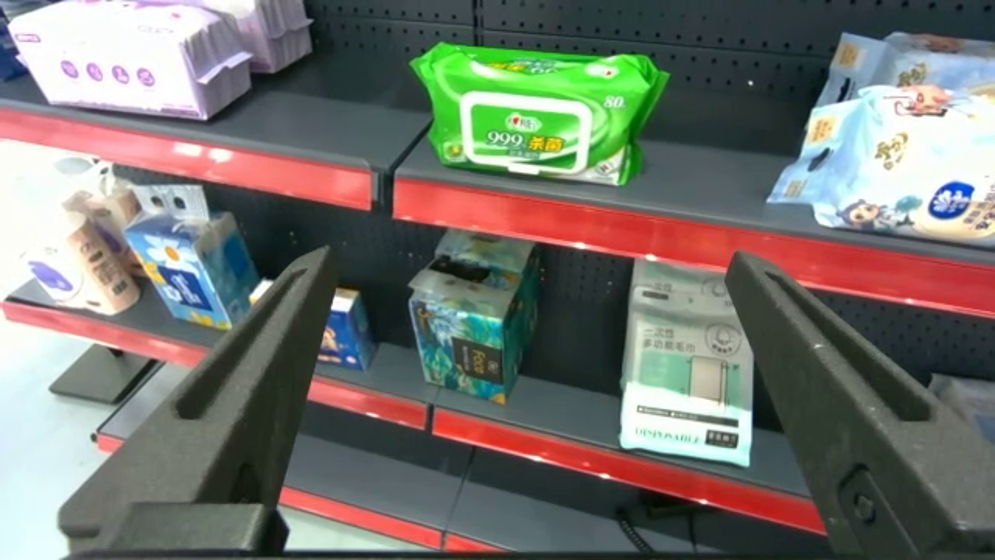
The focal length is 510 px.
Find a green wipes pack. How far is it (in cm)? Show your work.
Pixel: (537, 112)
Edges: (431, 108), (646, 121)
Apparent size = sqrt((646 - 431)**2 + (121 - 108)**2) = 215 px
True size ~ 18.9 cm
Distance = focal length * true size / apparent size = 510 * 18.9 / 215 = 44.8 cm
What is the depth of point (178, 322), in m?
0.841
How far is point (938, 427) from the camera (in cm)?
7.7
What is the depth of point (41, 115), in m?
0.577
